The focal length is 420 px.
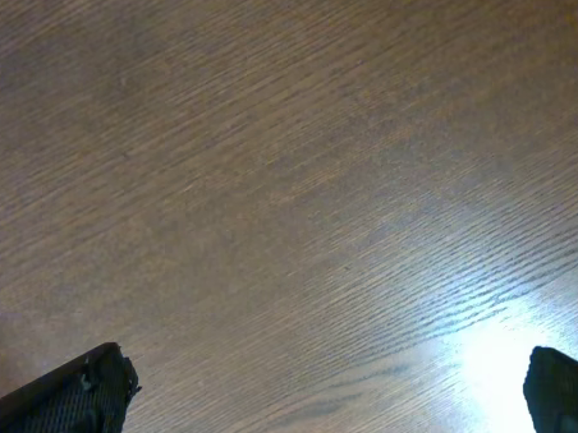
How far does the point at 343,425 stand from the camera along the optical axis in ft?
0.89

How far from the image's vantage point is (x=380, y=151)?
24.5 centimetres

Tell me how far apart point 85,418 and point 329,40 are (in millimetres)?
216

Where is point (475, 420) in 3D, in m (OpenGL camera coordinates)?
(0.128, -0.140, -0.273)

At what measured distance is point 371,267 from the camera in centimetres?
25.5

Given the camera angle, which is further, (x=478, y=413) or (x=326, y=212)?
(x=478, y=413)

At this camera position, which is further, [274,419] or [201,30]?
[274,419]

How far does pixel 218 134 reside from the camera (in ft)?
0.79

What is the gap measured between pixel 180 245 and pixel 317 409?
0.14 m

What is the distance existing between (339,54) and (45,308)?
0.22 meters

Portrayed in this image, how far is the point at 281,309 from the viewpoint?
0.26 meters

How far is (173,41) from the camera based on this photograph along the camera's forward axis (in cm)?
23.3

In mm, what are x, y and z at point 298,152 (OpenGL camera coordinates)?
(6, 37, -244)

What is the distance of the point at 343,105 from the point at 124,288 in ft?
0.55

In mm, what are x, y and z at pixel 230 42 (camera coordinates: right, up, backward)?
(-32, 97, -234)

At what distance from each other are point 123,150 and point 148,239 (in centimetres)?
5.2

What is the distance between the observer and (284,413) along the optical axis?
26.7 centimetres

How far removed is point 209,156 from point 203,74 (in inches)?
1.79

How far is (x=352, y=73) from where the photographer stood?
0.783 ft

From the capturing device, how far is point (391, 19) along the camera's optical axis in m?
0.23
